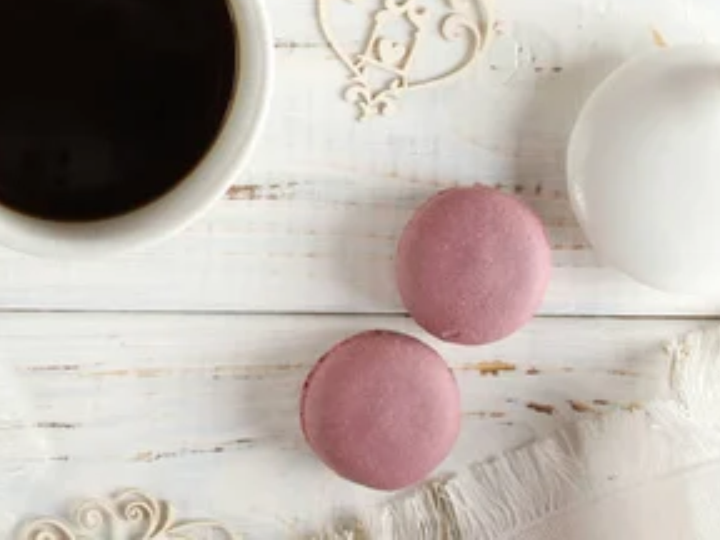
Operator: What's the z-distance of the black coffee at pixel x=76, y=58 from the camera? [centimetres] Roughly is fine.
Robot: I'd estimate 55 centimetres.
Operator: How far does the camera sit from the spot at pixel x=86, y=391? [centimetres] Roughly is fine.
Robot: Roughly 60 centimetres from the viewpoint.
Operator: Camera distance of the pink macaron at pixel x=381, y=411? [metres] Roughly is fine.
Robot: I'd estimate 0.58 metres.
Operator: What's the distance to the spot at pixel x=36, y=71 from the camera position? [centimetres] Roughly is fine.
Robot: The camera is 55 centimetres from the spot at pixel x=36, y=71.
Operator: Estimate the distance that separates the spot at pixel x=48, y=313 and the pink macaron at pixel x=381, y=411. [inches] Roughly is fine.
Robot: Estimated: 4 inches.
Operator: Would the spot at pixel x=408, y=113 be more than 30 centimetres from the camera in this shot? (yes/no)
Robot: yes
